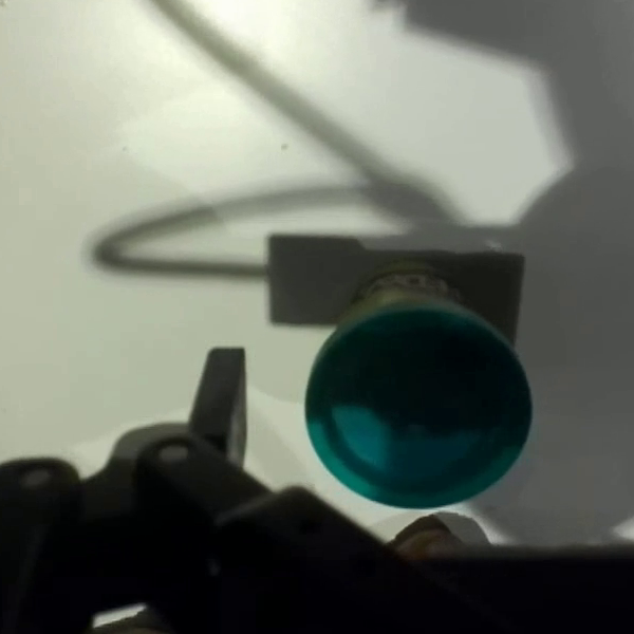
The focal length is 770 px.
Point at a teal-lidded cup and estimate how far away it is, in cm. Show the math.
Position in the image: (416, 387)
Edges: (337, 327), (496, 480)
Size in pixels = sqrt((496 - 337)^2 + (480 - 327)^2) = 221 px
Physical size ≈ 5.2 cm
Distance from the camera = focal length * physical size / size in pixels = 770 * 5.2 / 221 = 18.1 cm
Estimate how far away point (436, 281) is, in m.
0.213
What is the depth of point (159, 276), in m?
0.230
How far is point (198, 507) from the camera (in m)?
0.101
